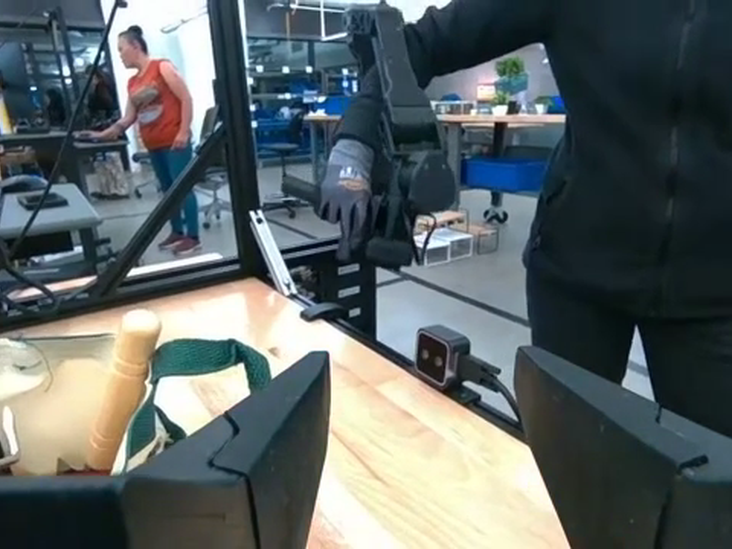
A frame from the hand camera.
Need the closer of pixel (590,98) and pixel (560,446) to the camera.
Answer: pixel (560,446)
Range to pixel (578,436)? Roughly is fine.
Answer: 0.08m
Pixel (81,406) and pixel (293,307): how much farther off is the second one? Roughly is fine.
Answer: 0.43m
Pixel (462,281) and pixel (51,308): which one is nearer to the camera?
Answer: pixel (51,308)
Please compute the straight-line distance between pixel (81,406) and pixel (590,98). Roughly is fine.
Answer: 0.57m
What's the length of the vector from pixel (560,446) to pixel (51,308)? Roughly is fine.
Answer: 0.73m
